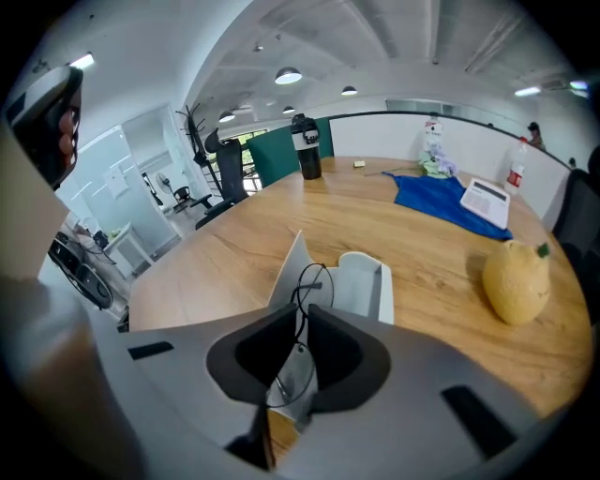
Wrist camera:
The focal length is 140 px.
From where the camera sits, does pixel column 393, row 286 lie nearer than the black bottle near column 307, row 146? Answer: Yes.
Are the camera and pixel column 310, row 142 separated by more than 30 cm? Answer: Yes.
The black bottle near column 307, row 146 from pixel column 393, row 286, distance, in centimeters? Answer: 42.1 cm.
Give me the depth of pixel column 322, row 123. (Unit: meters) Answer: 0.641 m.
